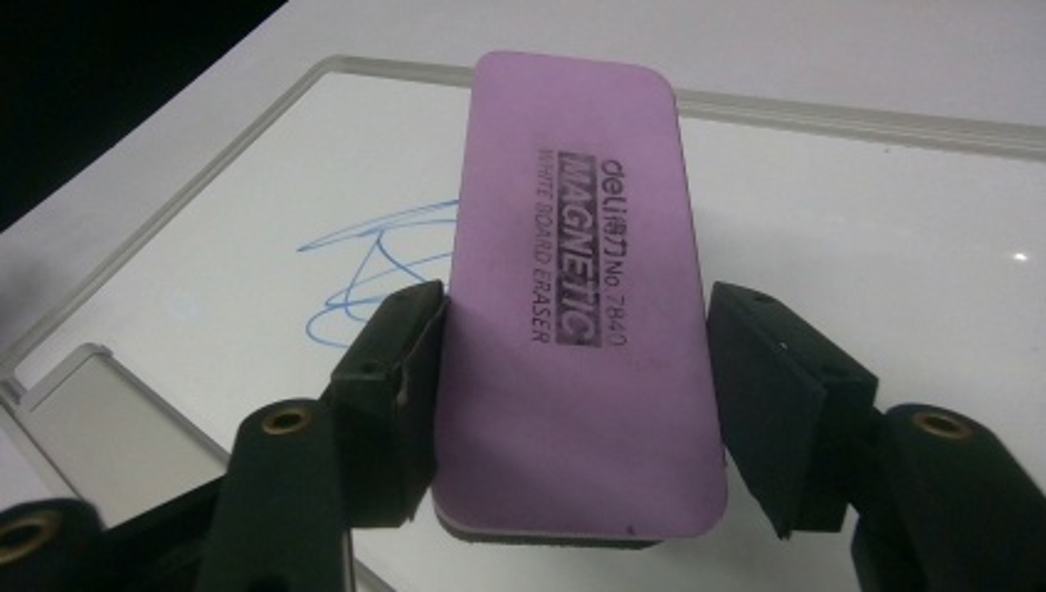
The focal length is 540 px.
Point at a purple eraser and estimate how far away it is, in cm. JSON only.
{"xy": [578, 445], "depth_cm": 8.5}
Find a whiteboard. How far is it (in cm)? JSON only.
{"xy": [884, 233], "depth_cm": 19.2}
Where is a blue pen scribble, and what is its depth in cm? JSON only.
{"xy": [398, 238], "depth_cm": 26.4}
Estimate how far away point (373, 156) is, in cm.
31.2
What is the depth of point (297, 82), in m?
0.392
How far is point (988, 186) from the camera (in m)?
0.190
